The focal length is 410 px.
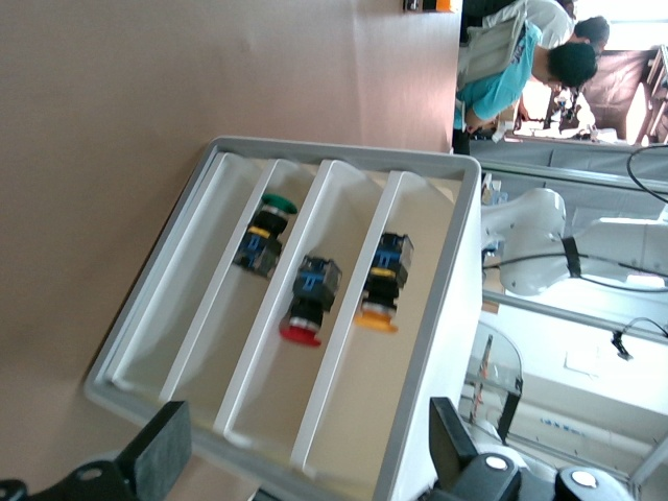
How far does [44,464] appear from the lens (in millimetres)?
352

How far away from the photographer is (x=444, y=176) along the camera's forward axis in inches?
13.53

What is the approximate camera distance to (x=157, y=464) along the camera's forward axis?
0.123 m

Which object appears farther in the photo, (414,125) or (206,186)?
(414,125)

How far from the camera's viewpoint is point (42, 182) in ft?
0.994

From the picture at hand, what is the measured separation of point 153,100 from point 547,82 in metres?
2.210

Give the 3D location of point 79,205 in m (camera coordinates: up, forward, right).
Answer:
(0.041, 0.332, -0.213)

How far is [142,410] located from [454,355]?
0.284 m

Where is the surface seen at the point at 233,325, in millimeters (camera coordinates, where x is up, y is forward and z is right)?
(-64, 371, -95)

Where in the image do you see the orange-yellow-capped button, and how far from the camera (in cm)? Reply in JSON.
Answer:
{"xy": [382, 288], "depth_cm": 31.9}

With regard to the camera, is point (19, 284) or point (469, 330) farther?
point (469, 330)

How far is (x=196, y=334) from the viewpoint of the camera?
35.4 centimetres

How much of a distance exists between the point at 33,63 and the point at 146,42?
0.099m

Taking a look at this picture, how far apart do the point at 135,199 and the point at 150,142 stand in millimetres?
56

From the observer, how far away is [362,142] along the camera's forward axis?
79.9 centimetres

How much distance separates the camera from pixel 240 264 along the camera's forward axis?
1.239 feet

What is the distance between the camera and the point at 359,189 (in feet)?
1.284

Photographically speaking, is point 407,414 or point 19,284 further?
point 19,284
